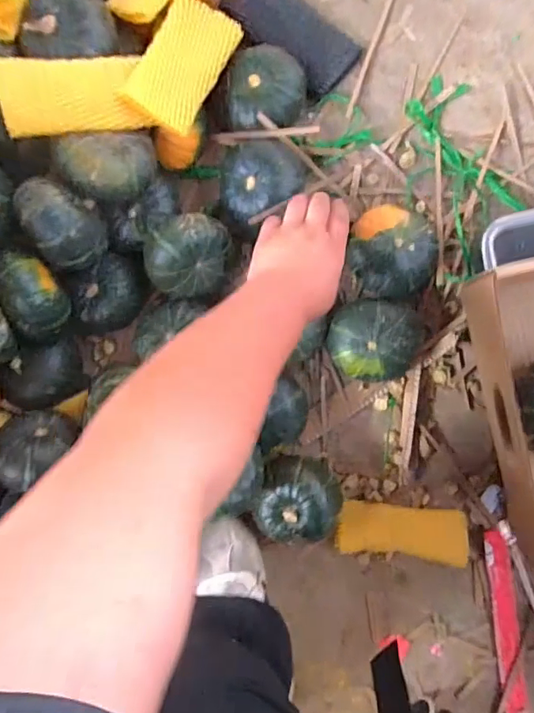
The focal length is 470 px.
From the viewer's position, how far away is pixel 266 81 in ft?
1.65

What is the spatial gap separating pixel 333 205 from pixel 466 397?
26.8 cm

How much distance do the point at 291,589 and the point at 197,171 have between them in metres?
0.52

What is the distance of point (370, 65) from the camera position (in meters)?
0.54

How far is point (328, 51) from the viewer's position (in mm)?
535

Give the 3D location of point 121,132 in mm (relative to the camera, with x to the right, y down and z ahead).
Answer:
(-144, -221, 469)

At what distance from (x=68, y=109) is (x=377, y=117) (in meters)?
0.33

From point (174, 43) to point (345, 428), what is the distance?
0.44m

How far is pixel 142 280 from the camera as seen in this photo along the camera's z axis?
1.793 feet

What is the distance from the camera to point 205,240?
0.50 m

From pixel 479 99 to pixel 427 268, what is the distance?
0.677 feet

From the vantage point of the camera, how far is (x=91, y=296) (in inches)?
20.71

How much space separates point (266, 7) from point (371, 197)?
0.25 metres

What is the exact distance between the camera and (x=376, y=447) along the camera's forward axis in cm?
55.0

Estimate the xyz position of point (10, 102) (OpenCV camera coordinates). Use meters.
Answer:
(-0.228, -0.226, 0.423)

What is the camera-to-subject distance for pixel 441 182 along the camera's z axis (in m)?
0.53

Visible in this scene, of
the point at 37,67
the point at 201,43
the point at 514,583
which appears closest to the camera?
the point at 37,67

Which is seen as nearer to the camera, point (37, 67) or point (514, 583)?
point (37, 67)

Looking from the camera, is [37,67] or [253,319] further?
[37,67]

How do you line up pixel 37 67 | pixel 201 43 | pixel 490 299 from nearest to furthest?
pixel 490 299 < pixel 37 67 < pixel 201 43

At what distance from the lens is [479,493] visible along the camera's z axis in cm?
53.7

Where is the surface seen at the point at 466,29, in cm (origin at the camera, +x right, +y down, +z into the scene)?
(22.3, -36.6, 53.1)

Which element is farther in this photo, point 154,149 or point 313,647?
point 313,647
